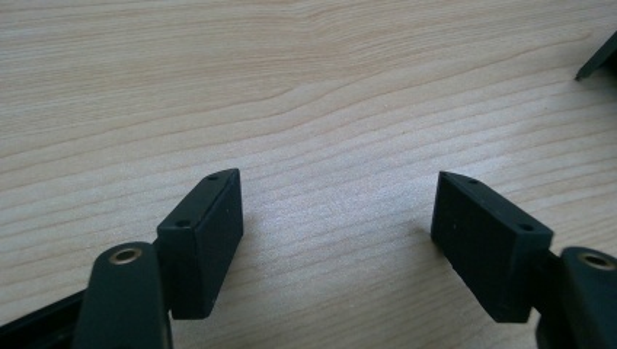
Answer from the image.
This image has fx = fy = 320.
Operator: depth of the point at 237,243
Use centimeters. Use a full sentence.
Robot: The camera sees the point at 237,243 at a depth of 9.9 centimeters.
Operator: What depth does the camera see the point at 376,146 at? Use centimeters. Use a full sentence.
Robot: The point at 376,146 has a depth from the camera of 12.5 centimeters.
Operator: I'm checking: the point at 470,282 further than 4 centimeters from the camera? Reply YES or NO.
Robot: YES
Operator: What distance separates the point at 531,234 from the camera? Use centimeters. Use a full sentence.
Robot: The range from the camera to the point at 531,234 is 6.1 centimeters.
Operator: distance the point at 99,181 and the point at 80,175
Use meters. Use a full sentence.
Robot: The estimated distance from the point at 80,175 to the point at 99,181 is 0.008 meters.
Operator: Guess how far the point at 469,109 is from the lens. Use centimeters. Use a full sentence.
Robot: The distance from the camera to the point at 469,109 is 13.5 centimeters.
